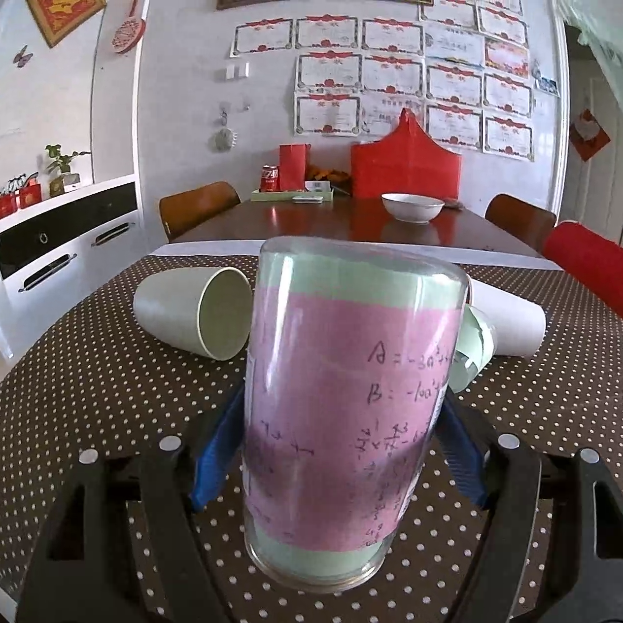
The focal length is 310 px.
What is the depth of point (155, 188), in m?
1.289
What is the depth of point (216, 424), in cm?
8.2
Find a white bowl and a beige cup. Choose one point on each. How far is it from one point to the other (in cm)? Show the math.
White bowl: pixel (410, 208), depth ≈ 73.8 cm
Beige cup: pixel (218, 317), depth ≈ 27.3 cm
Gap in the image plane ≈ 39.4 cm
Depth gap = 73.8 - 27.3 = 46.5 cm
Straight-line distance = √(gap in the image plane² + depth gap²) = √(39.4² + 46.5²) = 60.9 cm
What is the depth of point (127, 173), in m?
1.206
